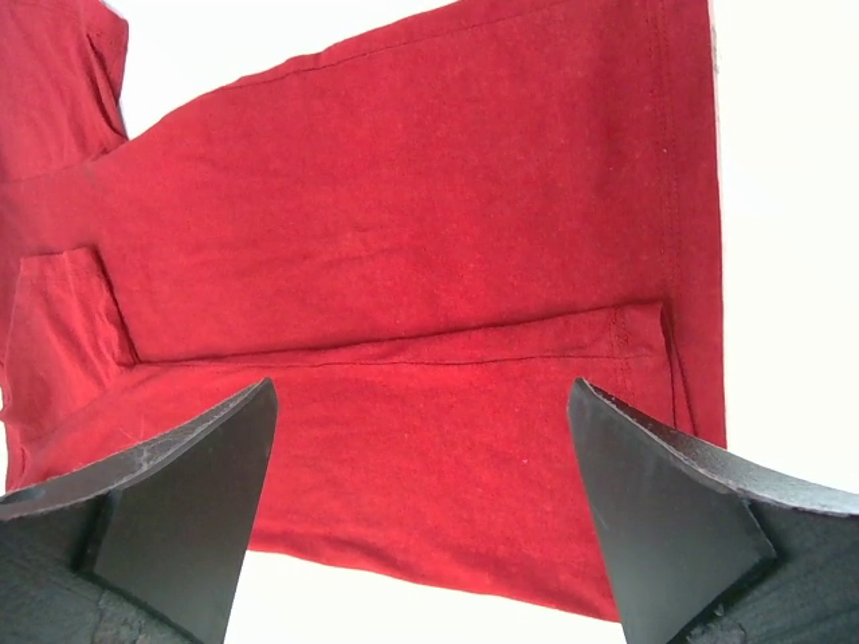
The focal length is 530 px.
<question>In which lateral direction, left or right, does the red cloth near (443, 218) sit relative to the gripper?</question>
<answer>Right.</answer>
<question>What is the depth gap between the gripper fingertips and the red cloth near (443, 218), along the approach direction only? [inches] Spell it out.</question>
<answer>Six inches.</answer>
